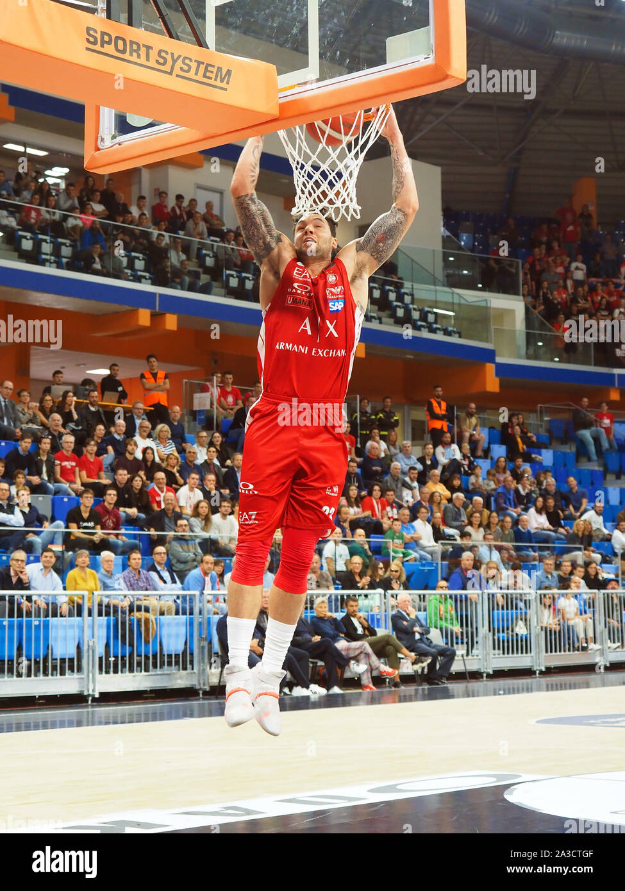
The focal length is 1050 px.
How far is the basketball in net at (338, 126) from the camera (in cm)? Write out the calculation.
Edges: (306, 131), (363, 116)
Actual span: about 29.8 cm
Span in pixels = sqrt((363 - 306)^2 + (131 - 116)^2) = 59 px
Distance from the camera = focal length * actual span / span in pixels = 1050 * 29.8 / 59 = 530.3 cm
